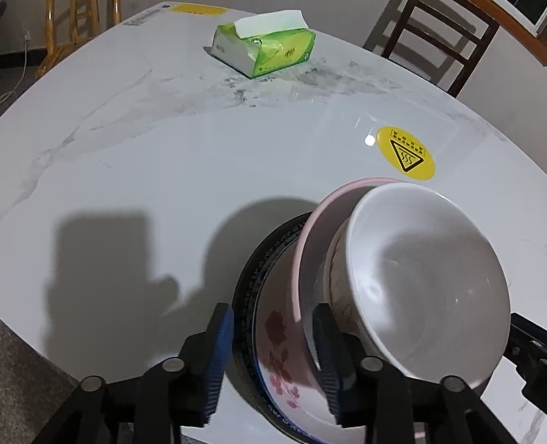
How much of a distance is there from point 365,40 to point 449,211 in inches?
43.88

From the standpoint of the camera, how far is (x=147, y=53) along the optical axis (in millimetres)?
365

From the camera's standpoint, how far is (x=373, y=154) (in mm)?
329

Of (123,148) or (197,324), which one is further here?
(123,148)

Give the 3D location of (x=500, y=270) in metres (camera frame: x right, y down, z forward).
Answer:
(0.141, 0.027, 0.131)

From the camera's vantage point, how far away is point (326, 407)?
0.519 ft

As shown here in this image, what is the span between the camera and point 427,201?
149 millimetres

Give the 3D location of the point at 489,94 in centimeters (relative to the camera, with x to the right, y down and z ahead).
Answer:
(96.6, -59.7, 89.2)

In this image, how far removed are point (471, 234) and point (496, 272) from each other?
30mm

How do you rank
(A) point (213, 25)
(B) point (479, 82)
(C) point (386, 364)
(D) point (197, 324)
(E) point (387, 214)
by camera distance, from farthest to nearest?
(B) point (479, 82) → (A) point (213, 25) → (D) point (197, 324) → (E) point (387, 214) → (C) point (386, 364)

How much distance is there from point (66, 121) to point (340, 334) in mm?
380

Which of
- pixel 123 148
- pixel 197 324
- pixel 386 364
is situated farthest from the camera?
pixel 123 148

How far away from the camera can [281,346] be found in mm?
176

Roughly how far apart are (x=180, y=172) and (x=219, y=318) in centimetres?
19.3

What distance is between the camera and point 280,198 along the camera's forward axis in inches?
10.51

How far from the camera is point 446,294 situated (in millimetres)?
153

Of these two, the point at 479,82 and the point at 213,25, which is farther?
the point at 479,82

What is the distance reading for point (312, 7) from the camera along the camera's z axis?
863mm

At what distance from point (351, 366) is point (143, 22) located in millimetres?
660

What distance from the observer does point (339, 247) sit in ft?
0.39

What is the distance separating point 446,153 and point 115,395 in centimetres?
48.2

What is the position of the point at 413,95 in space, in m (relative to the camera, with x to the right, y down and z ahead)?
(0.268, -0.247, 0.454)

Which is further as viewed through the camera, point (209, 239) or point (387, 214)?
point (209, 239)
